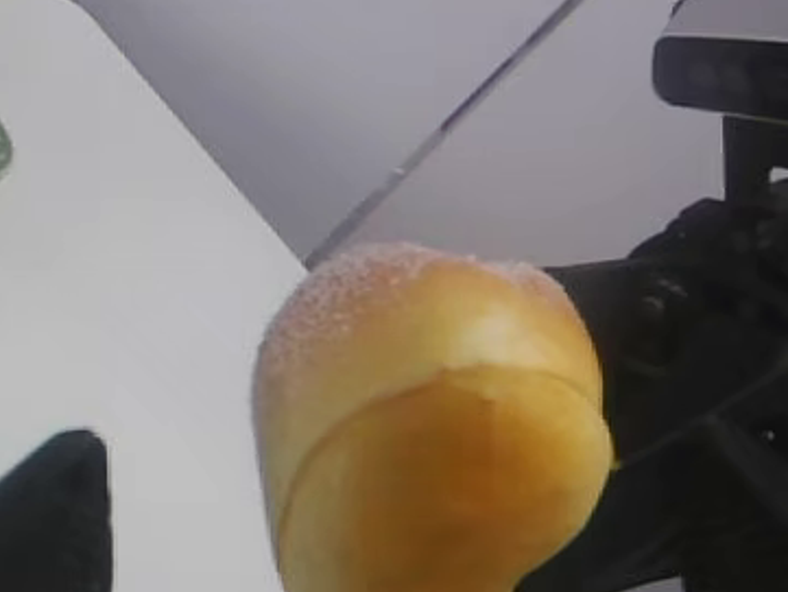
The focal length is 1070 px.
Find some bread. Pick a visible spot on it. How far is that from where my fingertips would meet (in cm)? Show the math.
Where the fingertips would meet: pixel (401, 504), depth ≈ 12.0 cm
Bread: pixel (435, 444), depth ≈ 14.3 cm
Ahead = object depth − fingertip depth = 14.3 − 12.0 = 2.3 cm
Right of the fingertips ≈ 0.5 cm
Down from the fingertips ≈ -0.2 cm
Distance = √(ahead² + right² + down²) = √(2.3² + 0.5² + (-0.2)²) = 2.4 cm
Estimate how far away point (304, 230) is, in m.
1.022
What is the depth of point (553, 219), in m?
0.940
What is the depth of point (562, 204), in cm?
93.3
